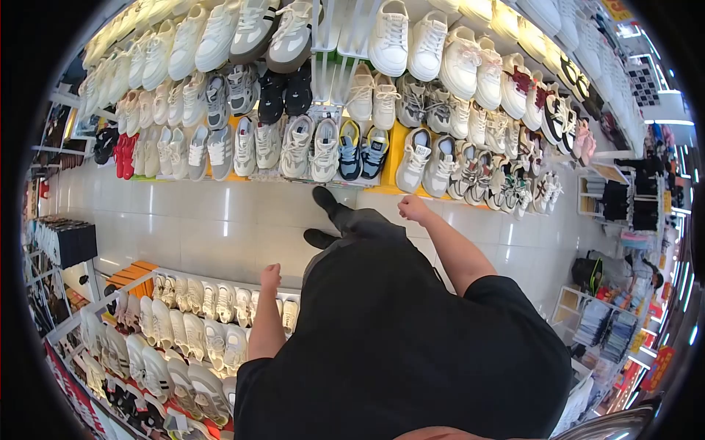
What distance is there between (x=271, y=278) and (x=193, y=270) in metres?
1.543

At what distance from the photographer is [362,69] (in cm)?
65.9

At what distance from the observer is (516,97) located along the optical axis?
1.504ft

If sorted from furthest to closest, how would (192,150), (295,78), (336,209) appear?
(336,209)
(192,150)
(295,78)

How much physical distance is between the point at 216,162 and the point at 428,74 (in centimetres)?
81.9

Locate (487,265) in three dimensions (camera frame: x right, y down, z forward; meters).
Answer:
(0.229, 0.058, 0.379)

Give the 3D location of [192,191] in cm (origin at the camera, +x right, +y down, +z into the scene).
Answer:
(-168.6, -42.2, 167.2)

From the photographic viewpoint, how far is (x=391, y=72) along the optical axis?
41.2 cm

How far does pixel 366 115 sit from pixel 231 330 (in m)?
1.027

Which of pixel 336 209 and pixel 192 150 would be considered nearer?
pixel 192 150

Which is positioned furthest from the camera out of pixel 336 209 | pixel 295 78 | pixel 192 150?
pixel 336 209

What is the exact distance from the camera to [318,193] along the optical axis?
130.6cm

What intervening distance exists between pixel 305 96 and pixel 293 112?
71 mm

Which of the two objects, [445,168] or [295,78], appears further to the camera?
[445,168]

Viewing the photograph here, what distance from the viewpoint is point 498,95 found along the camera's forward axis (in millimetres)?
460

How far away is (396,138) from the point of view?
0.825 meters

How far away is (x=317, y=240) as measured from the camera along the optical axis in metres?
1.389

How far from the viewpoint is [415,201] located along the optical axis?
0.605 m

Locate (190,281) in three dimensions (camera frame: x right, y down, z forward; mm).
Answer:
(-1182, 314, 1141)

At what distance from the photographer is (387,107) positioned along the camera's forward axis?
71.8cm

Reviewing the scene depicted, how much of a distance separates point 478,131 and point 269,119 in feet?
2.780

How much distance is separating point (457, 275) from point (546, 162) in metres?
1.498
